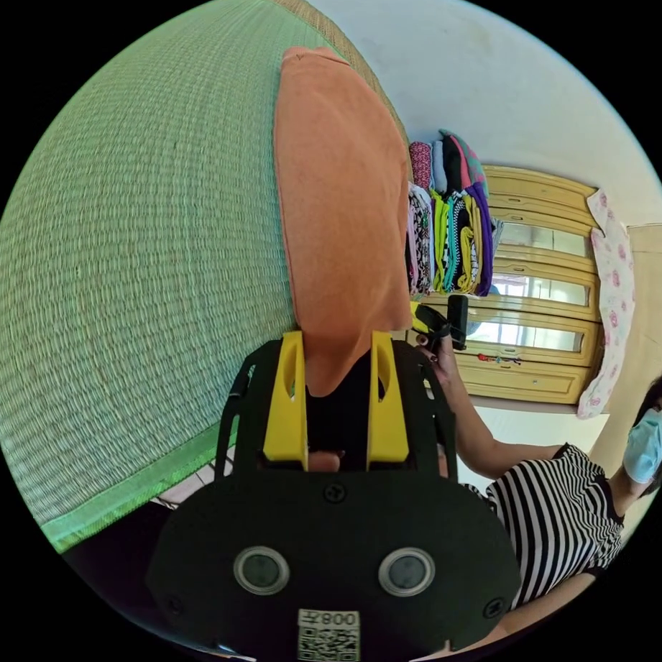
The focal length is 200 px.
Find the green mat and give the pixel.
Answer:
(131, 240)

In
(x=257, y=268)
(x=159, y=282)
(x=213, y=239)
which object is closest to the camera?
(x=159, y=282)

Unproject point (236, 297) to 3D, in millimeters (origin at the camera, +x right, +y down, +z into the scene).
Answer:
(-84, -30, 168)

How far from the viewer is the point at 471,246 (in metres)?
0.66

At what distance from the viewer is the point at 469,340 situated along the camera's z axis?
1606 mm

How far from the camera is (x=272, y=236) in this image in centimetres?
20.2

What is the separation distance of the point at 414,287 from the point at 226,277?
0.79 metres

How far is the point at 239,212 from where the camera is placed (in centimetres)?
16.3

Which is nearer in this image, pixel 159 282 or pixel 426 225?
pixel 159 282

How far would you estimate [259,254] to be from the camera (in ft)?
0.62

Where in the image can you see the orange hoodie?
(339, 205)

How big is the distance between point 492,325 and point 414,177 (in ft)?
4.63

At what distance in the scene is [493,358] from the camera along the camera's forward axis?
150.0 cm

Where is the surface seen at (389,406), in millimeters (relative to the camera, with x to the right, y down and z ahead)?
(24, 31, 77)

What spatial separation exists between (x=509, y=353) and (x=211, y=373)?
216.5 centimetres

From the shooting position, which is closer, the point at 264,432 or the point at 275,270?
the point at 264,432

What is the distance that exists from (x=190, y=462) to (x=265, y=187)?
27.5cm

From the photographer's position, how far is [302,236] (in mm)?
180

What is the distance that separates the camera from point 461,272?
2.291 feet
